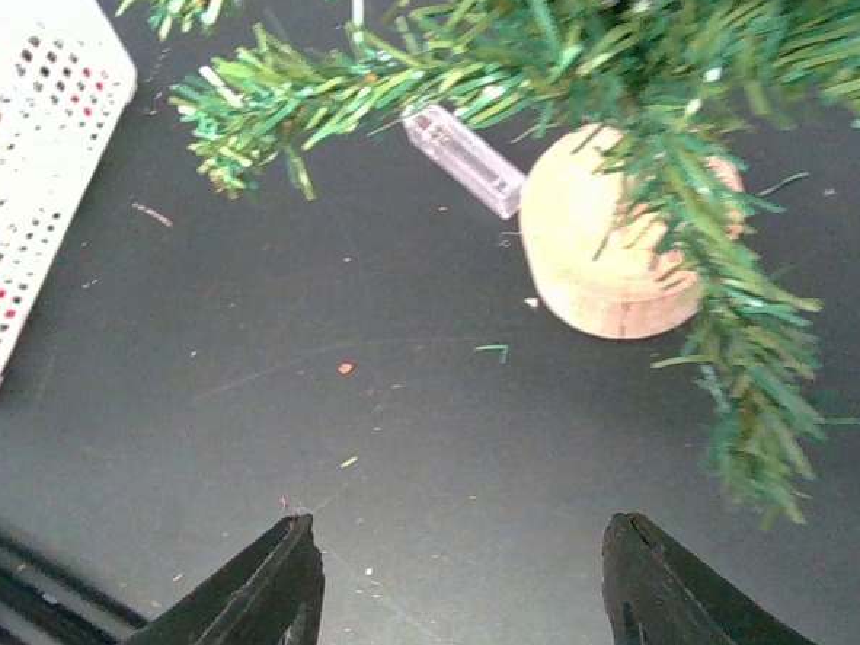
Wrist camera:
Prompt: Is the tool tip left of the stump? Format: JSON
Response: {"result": true}

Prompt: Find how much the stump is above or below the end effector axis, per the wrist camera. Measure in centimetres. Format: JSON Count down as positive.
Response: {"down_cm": -0.5}

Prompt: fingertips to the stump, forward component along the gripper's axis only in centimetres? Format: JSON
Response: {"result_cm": 16.7}

